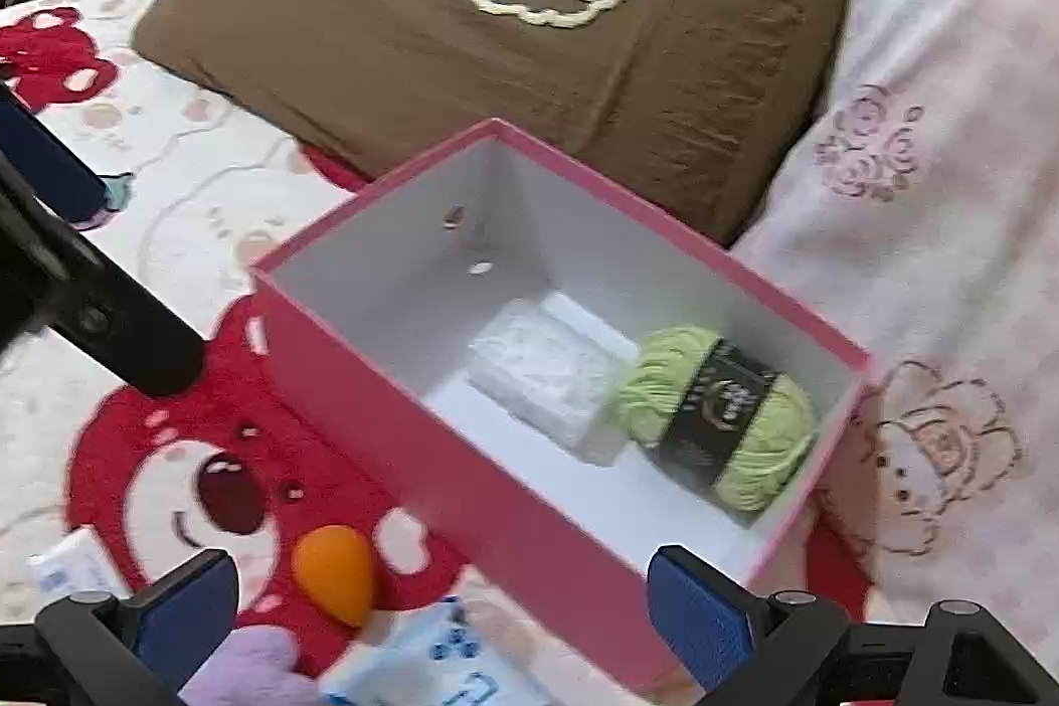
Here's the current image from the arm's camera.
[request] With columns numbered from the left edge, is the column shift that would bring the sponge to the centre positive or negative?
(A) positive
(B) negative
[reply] A
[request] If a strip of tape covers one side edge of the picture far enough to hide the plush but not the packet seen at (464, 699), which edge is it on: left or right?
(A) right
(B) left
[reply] B
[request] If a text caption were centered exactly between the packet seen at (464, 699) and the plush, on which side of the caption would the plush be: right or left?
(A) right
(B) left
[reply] B
